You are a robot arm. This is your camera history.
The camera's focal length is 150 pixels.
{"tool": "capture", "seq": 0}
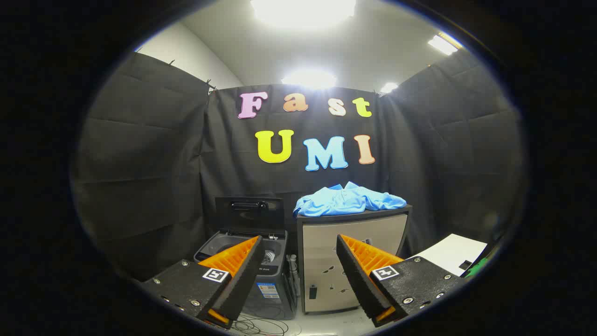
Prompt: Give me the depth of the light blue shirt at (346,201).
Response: 50.4 cm

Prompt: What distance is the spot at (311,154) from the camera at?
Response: 125.5 cm

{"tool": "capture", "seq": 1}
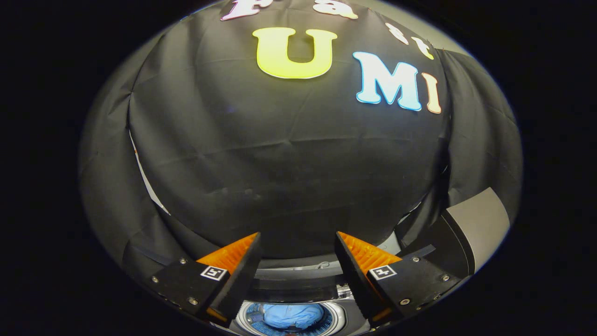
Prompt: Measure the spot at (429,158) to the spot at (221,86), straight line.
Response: 112.0 cm

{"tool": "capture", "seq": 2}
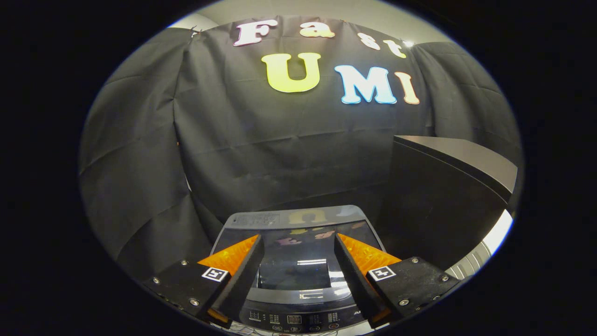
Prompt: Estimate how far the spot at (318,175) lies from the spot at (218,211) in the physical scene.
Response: 59.5 cm

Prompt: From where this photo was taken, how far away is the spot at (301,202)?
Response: 86.6 cm

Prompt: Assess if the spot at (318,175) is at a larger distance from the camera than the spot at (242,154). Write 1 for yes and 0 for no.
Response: 1

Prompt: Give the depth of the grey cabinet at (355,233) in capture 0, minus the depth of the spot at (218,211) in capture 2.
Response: -29.9 cm

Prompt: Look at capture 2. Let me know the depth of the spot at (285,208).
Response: 85.2 cm

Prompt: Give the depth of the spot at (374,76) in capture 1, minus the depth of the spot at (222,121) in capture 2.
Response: -15.1 cm

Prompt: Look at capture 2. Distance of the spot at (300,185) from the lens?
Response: 83.7 cm

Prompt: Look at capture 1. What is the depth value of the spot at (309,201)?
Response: 69.9 cm

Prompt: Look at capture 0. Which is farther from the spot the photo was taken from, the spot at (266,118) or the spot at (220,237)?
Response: the spot at (266,118)

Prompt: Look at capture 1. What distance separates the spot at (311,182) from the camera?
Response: 65.4 cm

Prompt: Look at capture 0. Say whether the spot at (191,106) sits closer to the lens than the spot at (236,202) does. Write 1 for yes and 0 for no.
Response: 0

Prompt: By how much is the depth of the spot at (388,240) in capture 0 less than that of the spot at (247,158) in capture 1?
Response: 12.6 cm

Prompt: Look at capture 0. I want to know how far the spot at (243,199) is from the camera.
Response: 69.6 cm

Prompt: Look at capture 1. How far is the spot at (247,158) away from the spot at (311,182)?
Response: 29.3 cm

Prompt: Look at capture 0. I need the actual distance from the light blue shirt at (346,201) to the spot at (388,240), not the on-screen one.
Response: 22.3 cm

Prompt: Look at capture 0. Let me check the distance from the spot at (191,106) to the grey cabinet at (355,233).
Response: 137.6 cm

